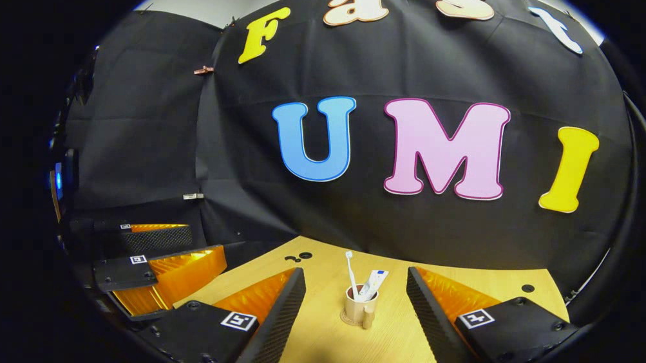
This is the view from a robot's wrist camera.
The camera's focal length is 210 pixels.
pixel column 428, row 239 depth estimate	59.1 centimetres
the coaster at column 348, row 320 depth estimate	41.6 centimetres
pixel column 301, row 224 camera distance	90.4 centimetres
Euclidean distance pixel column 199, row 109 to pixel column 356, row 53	79.5 centimetres
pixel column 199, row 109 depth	84.7 centimetres
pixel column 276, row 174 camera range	84.3 centimetres
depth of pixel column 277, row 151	77.8 centimetres
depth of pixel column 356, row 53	51.0 centimetres
